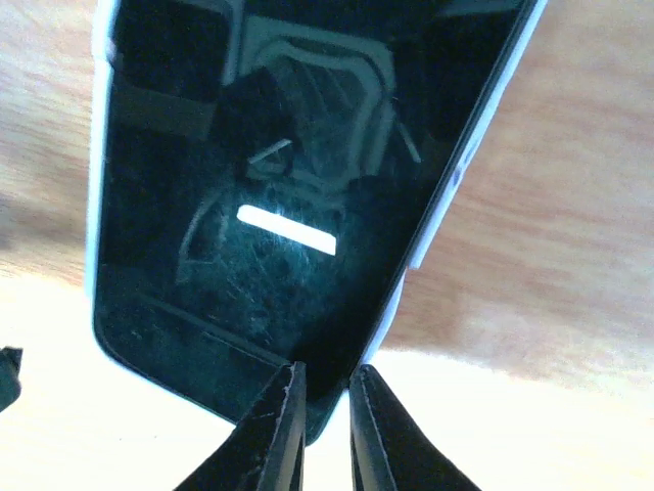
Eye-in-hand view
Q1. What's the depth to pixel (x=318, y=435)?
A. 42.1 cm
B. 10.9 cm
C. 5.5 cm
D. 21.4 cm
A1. B

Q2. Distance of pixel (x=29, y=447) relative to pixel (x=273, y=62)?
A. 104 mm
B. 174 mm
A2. B

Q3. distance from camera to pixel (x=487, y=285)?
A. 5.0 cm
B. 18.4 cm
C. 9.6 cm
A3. C

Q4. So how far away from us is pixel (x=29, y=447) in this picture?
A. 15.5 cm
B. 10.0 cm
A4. A

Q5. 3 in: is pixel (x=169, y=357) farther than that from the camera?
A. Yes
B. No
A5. A

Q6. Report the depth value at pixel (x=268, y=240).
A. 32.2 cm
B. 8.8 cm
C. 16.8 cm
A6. B

